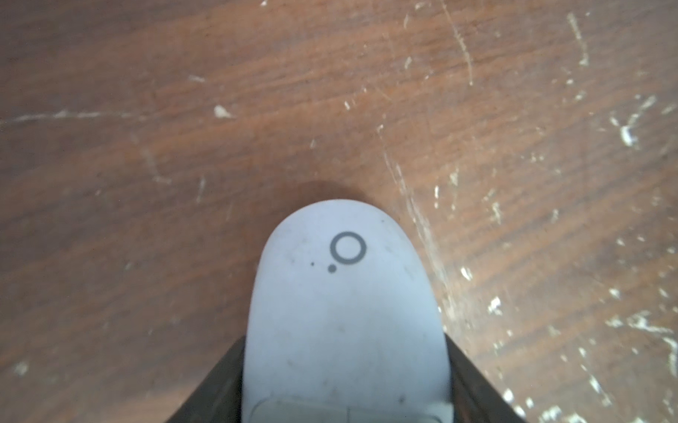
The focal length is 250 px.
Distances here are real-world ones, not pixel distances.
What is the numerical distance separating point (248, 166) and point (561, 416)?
18.6 centimetres

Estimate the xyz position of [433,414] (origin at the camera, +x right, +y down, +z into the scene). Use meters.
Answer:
(0.023, 0.046, 0.062)

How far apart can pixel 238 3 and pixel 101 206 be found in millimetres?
84

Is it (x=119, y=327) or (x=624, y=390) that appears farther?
(x=624, y=390)

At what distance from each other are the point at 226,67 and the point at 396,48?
65mm

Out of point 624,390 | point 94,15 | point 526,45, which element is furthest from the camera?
point 624,390

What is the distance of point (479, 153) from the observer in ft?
0.350

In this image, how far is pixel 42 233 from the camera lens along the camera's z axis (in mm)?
88

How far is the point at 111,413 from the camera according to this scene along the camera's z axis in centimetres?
9.8

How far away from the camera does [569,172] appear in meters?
0.113

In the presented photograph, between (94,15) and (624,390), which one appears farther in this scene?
(624,390)

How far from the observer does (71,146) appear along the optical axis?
86 mm

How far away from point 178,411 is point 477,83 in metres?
0.144

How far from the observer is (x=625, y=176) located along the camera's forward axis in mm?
118

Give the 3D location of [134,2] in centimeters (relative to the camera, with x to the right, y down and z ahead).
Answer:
(-7.0, -6.7, 8.3)

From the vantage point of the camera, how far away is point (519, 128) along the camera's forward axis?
0.108 m

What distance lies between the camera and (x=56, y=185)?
8.7 cm

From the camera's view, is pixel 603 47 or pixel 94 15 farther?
pixel 603 47

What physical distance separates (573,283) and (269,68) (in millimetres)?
162

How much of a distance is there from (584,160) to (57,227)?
0.214 meters

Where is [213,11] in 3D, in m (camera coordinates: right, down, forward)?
(-0.045, -0.067, 0.087)

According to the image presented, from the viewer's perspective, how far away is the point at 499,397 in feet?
0.193

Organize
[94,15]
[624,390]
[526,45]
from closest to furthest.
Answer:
[94,15] < [526,45] < [624,390]
